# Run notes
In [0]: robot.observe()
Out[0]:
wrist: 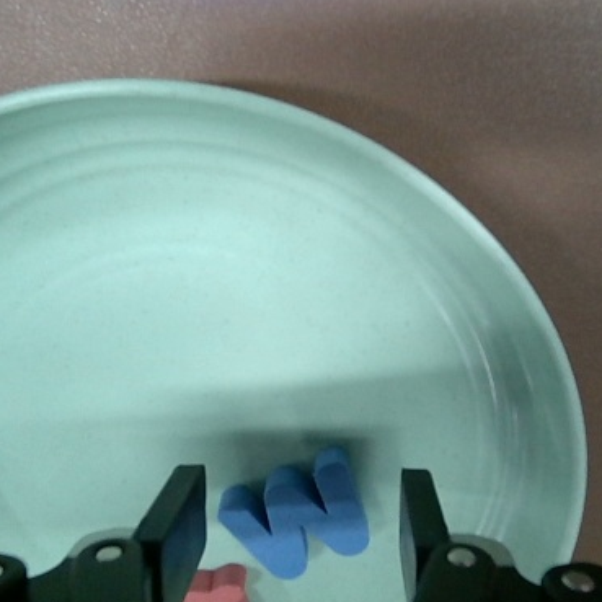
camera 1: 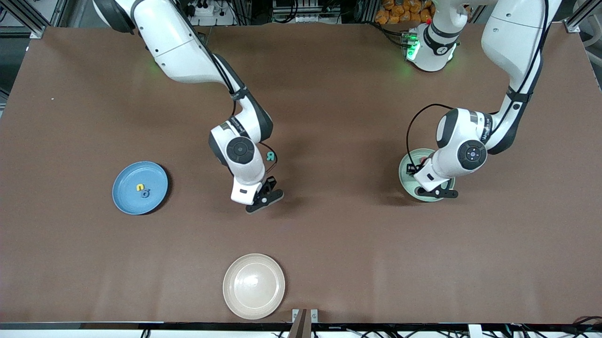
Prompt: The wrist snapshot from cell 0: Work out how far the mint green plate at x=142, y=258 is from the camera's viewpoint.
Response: The mint green plate at x=142, y=258 sits about 0.159 m away.

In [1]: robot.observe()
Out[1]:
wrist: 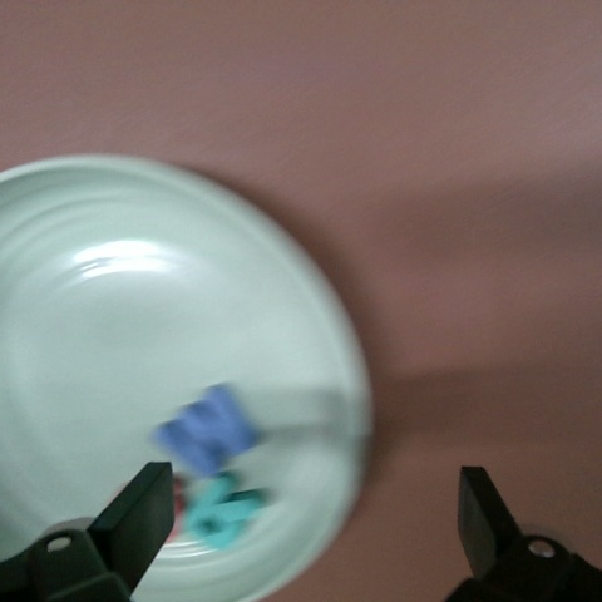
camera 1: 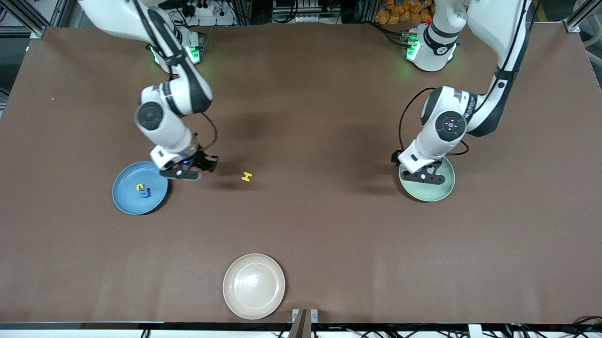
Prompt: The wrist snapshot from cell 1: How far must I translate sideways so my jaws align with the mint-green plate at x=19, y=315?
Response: It's 0.135 m to the left.

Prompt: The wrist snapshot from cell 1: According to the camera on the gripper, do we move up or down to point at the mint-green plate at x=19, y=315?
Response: Up, as the camera sees it.

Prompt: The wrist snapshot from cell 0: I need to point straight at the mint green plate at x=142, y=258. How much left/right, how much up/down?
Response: Needs 0.040 m to the left and 0.068 m up to point at the mint green plate at x=142, y=258.

